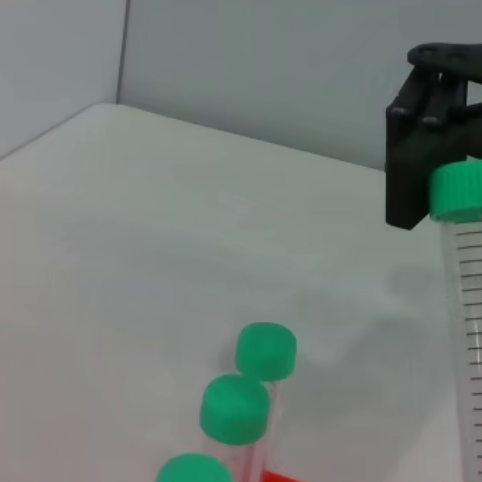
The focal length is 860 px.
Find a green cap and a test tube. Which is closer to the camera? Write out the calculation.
Green cap: at (238, 400), depth ~ 26.0 cm
Test tube: at (266, 348), depth ~ 28.9 cm
Comparison: 26.0 < 28.9
Closer to the camera: green cap
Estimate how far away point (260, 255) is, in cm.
59.6
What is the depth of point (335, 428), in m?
0.440
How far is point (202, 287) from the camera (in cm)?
54.2
